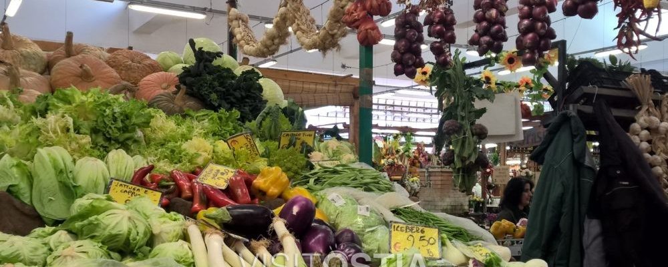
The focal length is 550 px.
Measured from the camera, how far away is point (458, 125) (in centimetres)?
436

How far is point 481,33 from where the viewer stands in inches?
167

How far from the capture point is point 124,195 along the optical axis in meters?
2.19

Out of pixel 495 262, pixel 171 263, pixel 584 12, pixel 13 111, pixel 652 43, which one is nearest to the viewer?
pixel 171 263

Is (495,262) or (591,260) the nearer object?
(495,262)

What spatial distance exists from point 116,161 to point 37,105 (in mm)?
589

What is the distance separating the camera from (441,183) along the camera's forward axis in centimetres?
430

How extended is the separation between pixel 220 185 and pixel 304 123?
70.2 inches

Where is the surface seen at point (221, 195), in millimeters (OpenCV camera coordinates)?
(-472, 262, 2318)

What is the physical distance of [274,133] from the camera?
11.3ft

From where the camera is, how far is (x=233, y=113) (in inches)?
135

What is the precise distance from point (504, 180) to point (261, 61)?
1255 centimetres

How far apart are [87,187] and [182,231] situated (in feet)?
1.81

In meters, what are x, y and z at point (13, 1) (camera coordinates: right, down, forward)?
(-5.79, -2.39, 9.97)

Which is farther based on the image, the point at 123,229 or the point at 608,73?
the point at 608,73

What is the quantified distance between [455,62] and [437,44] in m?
0.23

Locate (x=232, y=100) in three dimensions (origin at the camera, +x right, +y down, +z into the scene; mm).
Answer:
(-673, -219, 3652)

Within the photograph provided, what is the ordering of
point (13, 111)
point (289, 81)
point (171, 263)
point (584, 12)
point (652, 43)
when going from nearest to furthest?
point (171, 263) → point (13, 111) → point (584, 12) → point (289, 81) → point (652, 43)

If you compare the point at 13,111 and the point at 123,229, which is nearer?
the point at 123,229

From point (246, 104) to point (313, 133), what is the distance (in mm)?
598

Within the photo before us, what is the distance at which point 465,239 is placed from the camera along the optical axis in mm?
2543

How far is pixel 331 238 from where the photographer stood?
206 cm

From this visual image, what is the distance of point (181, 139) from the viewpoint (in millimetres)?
2918
